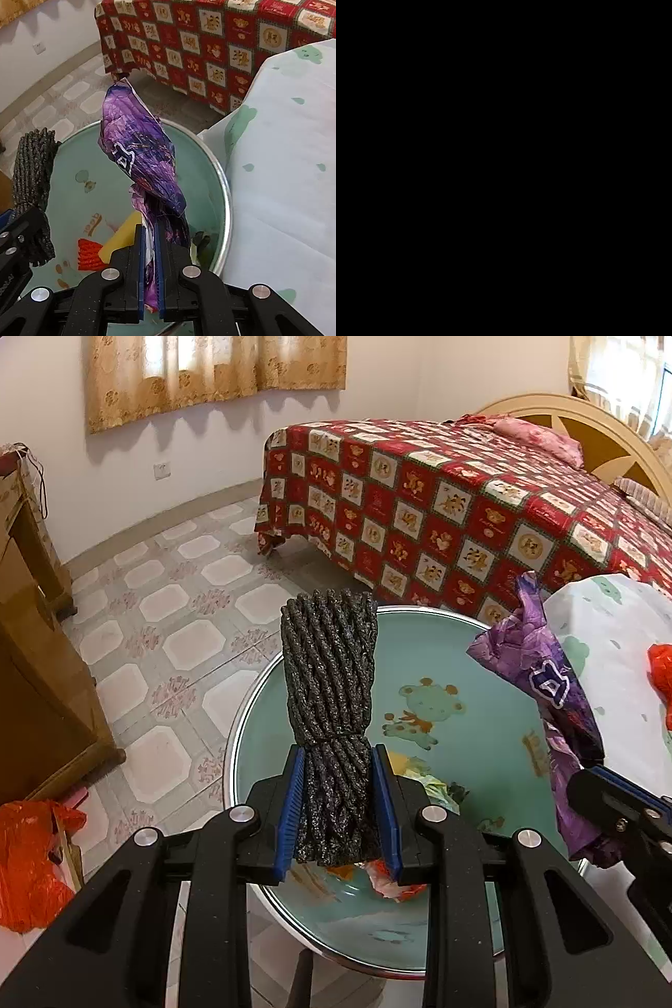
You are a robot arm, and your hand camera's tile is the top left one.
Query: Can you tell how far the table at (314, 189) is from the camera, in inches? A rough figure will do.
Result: 6 in
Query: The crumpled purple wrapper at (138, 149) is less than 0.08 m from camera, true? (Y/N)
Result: N
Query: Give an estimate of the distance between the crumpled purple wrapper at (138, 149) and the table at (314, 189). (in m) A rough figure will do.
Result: 0.13 m
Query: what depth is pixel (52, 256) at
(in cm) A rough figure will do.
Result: 16 cm
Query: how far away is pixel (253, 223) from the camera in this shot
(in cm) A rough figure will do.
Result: 14 cm
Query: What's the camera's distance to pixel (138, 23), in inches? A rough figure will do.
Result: 30 in
